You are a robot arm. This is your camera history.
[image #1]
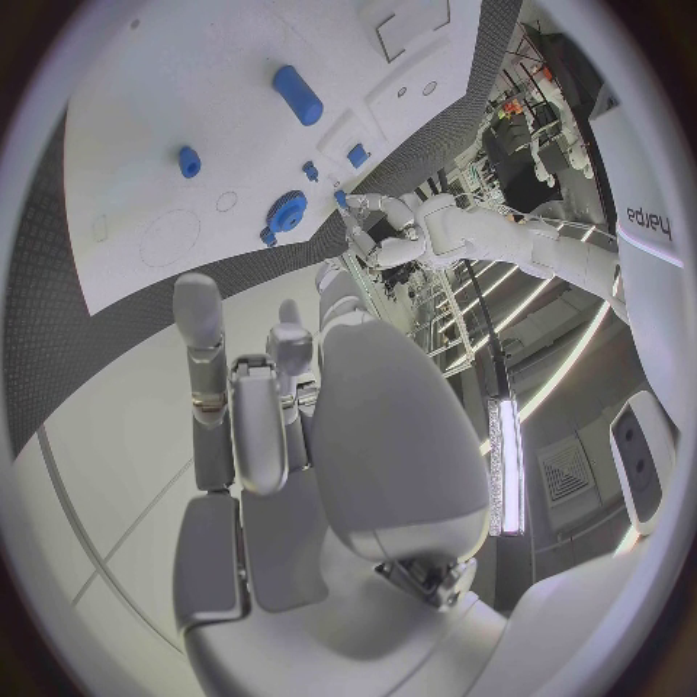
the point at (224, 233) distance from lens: 7.8 inches
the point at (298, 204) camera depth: 9.4 inches
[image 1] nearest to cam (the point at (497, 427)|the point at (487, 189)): the point at (497, 427)
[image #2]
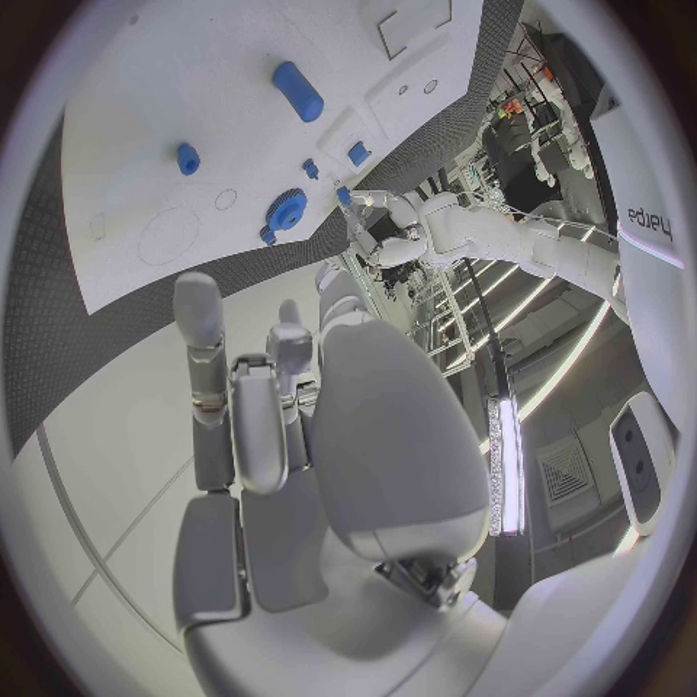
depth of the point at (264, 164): 6.1 inches
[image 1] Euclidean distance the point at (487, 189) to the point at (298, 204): 130.5 inches
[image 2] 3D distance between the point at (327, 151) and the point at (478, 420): 96.6 inches
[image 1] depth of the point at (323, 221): 15.2 inches
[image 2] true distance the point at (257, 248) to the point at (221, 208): 5.1 inches
